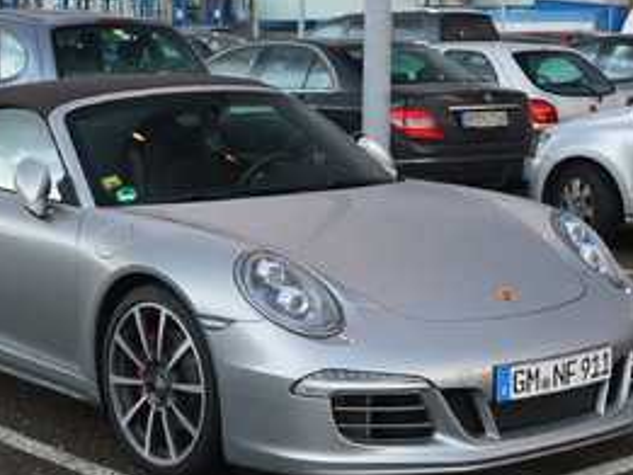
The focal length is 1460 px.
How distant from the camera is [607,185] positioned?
10.9 metres

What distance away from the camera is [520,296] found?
4.93 meters

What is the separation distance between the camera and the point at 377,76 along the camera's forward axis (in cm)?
1096

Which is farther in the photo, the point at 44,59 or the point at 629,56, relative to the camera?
the point at 629,56

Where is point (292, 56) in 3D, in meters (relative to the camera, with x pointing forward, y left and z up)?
(12.97, 0.22, 1.61)

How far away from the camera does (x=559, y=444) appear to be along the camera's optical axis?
186 inches

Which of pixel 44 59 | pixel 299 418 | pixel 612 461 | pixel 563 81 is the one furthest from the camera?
pixel 563 81

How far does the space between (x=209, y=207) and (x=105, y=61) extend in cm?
548

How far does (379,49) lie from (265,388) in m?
6.65

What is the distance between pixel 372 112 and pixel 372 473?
6685mm

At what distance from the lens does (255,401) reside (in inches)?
182

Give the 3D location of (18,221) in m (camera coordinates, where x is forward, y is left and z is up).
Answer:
(5.69, 1.18, 0.06)

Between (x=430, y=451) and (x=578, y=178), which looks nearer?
(x=430, y=451)

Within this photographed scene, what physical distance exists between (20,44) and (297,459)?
6801 millimetres

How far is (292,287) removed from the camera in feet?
15.6

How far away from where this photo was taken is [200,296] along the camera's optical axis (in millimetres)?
4789

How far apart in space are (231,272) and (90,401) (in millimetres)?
970

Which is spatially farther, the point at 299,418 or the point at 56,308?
the point at 56,308

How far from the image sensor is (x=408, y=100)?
11915mm

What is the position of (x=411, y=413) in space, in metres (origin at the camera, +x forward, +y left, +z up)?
(4.55, -0.29, -0.55)

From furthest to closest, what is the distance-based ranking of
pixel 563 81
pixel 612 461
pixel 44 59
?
pixel 563 81, pixel 44 59, pixel 612 461

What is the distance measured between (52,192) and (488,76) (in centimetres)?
958

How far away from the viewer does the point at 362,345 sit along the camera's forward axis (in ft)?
14.9
